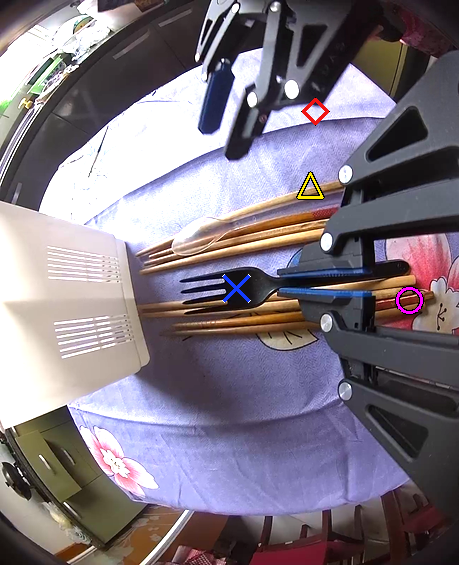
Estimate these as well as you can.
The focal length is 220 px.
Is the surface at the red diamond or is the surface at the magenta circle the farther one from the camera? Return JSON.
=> {"value": "surface at the red diamond"}
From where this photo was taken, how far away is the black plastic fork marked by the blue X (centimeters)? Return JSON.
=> {"value_cm": 13.8}
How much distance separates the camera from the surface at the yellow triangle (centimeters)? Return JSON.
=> {"value_cm": 15.7}
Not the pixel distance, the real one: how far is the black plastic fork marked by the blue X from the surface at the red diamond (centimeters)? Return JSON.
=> {"value_cm": 19.2}
